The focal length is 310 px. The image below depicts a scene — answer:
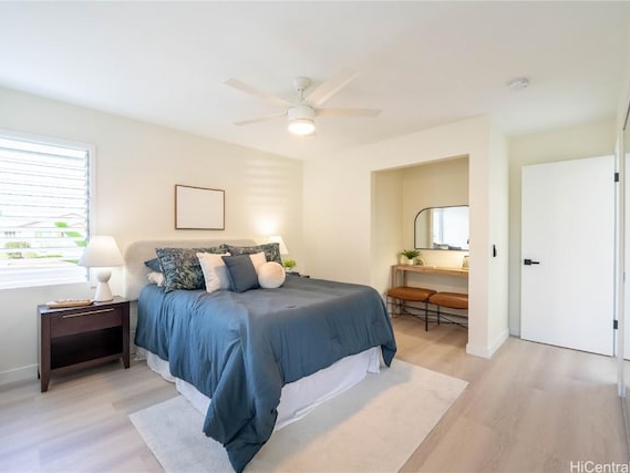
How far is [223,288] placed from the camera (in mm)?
2893

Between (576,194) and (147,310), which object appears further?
(576,194)

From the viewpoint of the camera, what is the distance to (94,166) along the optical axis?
118 inches

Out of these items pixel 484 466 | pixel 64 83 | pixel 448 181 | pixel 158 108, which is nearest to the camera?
pixel 484 466

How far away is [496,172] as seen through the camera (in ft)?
11.3

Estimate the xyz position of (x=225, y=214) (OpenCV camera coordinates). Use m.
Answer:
(-1.21, -0.30, 4.12)

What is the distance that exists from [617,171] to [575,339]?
1816 mm

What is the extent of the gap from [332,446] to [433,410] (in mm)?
836

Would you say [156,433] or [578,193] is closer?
[156,433]

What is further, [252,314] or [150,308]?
[150,308]

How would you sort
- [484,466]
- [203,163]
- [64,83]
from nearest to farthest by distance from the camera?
[484,466] < [64,83] < [203,163]

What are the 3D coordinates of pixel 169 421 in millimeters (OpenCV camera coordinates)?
(-978, 1243, 2056)

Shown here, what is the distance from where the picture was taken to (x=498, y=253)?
3.59 metres

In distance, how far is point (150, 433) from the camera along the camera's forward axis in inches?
75.9

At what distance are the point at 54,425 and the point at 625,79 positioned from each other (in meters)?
4.55

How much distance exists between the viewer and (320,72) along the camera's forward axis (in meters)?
2.35

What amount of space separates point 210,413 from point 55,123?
2950mm

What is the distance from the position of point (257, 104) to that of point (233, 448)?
270cm

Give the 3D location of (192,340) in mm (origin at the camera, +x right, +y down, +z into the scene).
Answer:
(-888, 749, 2209)

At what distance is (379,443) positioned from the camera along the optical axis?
1885 mm

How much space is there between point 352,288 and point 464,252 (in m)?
2.37

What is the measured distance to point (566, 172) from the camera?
3.52 metres

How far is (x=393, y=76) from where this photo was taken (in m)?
2.45
